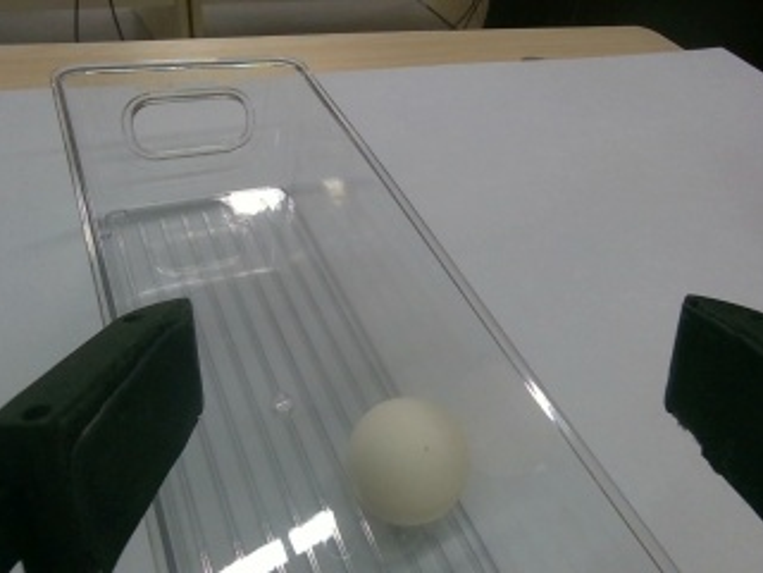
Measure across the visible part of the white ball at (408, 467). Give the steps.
Real size ~ 4.0 cm
Edges: (408, 397), (408, 526)
Size in pixels = 526 - 397 = 129 px
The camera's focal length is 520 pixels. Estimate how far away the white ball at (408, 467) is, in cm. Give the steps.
Depth = focal length * real size / size in pixels = 520 * 4.0 / 129 = 16.1 cm
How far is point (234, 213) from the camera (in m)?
0.263
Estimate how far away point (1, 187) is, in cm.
24.4
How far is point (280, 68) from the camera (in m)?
0.226
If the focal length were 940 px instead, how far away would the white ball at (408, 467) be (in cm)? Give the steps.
Depth = focal length * real size / size in pixels = 940 * 4.0 / 129 = 29.1 cm
